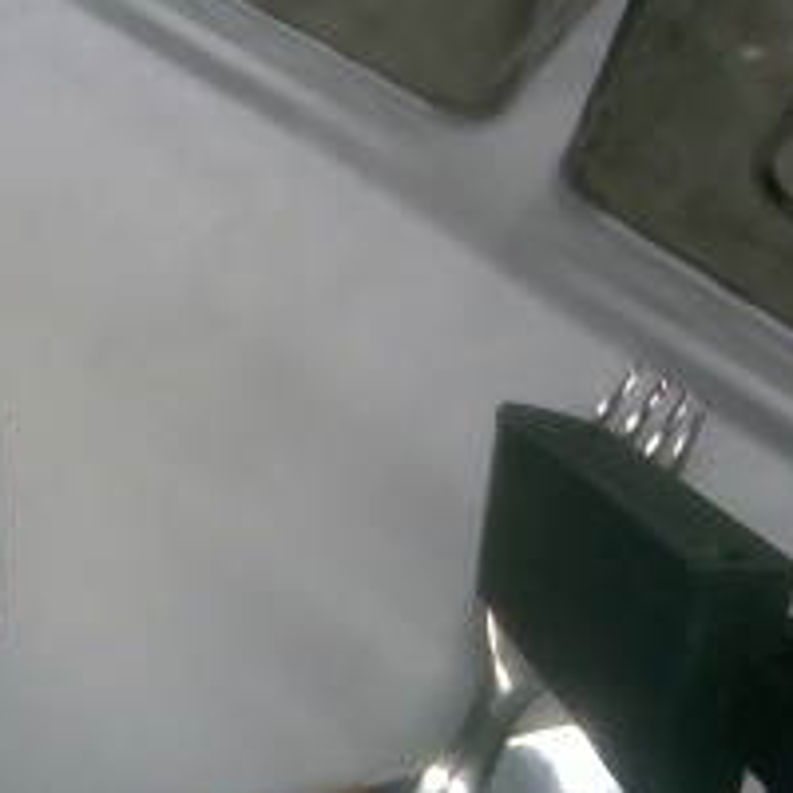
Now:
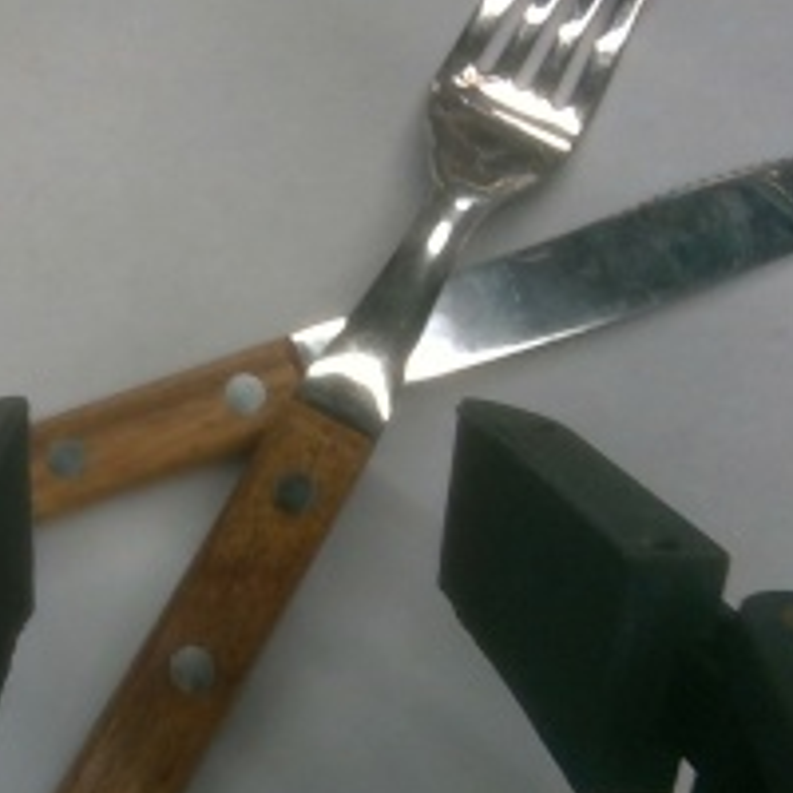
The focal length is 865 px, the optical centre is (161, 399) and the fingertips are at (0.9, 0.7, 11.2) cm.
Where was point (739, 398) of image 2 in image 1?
out of view
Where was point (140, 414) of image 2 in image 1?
out of view
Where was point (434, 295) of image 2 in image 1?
[492, 761]
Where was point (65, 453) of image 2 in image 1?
out of view
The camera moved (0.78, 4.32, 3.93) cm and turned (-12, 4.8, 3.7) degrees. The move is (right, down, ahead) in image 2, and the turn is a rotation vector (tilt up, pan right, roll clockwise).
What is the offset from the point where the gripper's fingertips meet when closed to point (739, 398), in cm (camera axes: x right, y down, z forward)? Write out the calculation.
In image 1: out of view, so can't triangulate
Depth ≈ 12.9 cm
Right of the camera = (x - centre x) * depth / focal length = (739 - 161) * 12.9 / 865 = 8.6 cm
Down from the camera = (y - centre y) * depth / focal length = (398 - 399) * 12.9 / 865 = 0.0 cm
From the fingertips = (right, down, depth) - fingertips = (8.6, 0.0, 12.9) - (0.9, 0.7, 11.2) = (7.7, -0.7, 1.7) cm
Between the fingers? no
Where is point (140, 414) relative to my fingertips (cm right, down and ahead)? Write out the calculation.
In image 1: out of view, so can't triangulate
Depth ≈ 12.7 cm
Right of the camera = (x - centre x) * depth / focal length = (140 - 161) * 12.7 / 865 = -0.3 cm
Down from the camera = (y - centre y) * depth / focal length = (414 - 399) * 12.7 / 865 = 0.2 cm
From the fingertips = (right, down, depth) - fingertips = (-0.3, 0.2, 12.7) - (0.9, 0.7, 11.2) = (-1.2, -0.5, 1.5) cm
Between the fingers? no
